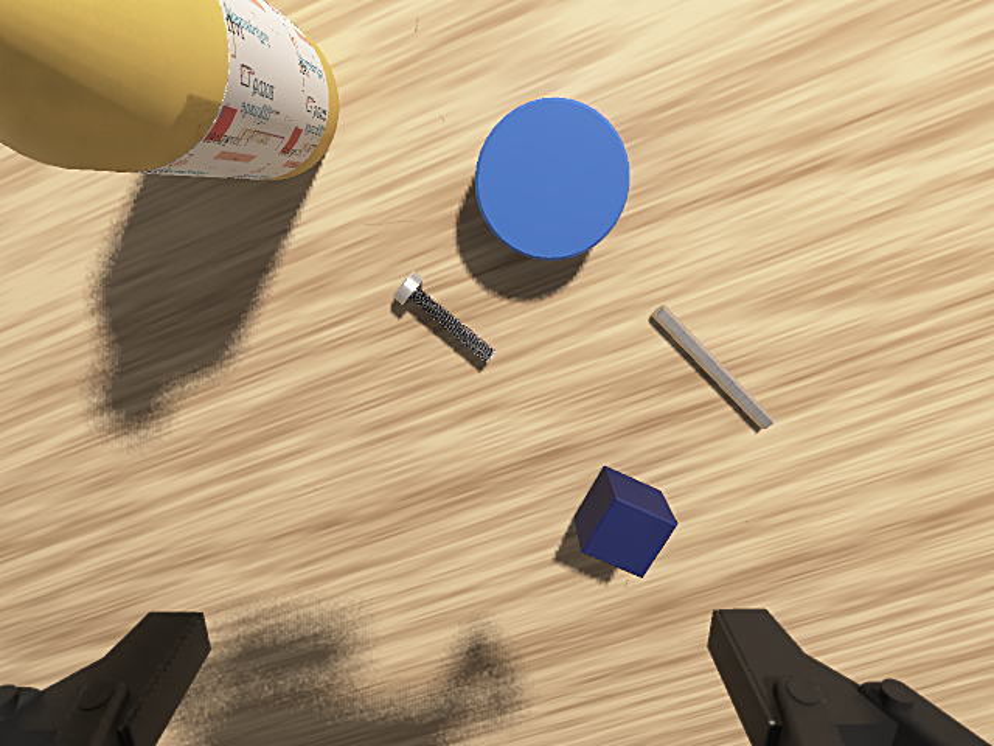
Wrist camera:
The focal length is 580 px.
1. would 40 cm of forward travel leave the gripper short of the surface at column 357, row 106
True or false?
False.
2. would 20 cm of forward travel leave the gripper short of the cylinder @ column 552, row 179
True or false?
False.
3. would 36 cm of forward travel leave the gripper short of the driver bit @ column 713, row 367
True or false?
False.
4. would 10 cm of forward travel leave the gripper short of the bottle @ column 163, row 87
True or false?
False.
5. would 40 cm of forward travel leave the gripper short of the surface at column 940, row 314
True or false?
False.
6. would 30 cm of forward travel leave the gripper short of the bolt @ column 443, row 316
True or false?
False.
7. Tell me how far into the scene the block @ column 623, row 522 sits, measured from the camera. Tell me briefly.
About 25.8 cm.
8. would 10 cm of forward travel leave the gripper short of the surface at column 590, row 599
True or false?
True.
